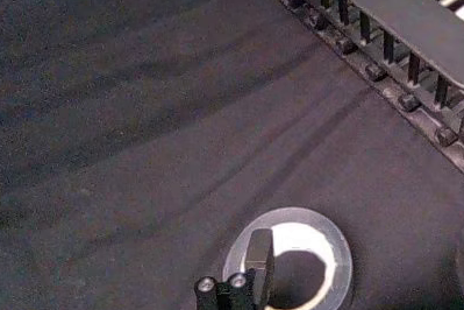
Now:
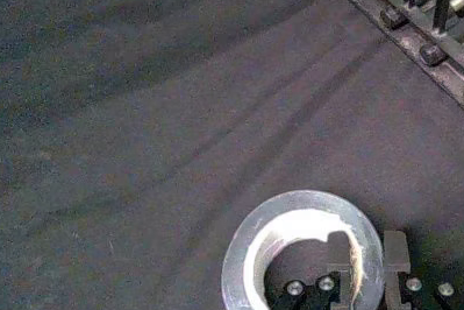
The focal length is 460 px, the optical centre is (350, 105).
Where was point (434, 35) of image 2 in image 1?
[409, 86]
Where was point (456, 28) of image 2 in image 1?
[427, 80]
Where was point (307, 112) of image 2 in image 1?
[305, 152]
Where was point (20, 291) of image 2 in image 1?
[66, 307]
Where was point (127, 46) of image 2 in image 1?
[150, 98]
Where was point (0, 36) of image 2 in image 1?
[40, 92]
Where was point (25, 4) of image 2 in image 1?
[60, 63]
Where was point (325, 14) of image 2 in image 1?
[318, 69]
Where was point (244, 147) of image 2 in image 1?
[253, 182]
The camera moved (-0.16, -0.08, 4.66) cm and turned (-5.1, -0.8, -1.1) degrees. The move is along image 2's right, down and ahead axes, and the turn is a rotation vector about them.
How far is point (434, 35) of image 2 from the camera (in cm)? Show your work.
In image 1: (409, 86)
Lens distortion: small
Without the rotation = (409, 86) rotated by (5.1, 0.8, 1.1) degrees = (417, 46)
Shift in x = 417 - 434 = -17 px
Pixels from centre = 417 - 350 = 67 px
Depth = (focal length * move right - pixels from centre * move ahead) / shift = (460 * (-0.16) - 67 * 4.66) / (-17) = (-73.6 - 312.22) / (-17) = -385.82 / (-17) = 22.7 cm
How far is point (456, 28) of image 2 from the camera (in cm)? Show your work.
In image 1: (427, 80)
Lens distortion: small
Without the rotation = (427, 80) rotated by (5.1, 0.8, 1.1) degrees = (435, 40)
Shift in x = 435 - 456 = -21 px
Pixels from centre = 435 - 350 = 85 px
Depth = (focal length * move right - pixels from centre * move ahead) / shift = (460 * (-0.16) - 85 * 4.66) / (-21) = (-73.6 - 396.1) / (-21) = -469.7 / (-21) = 22.4 cm
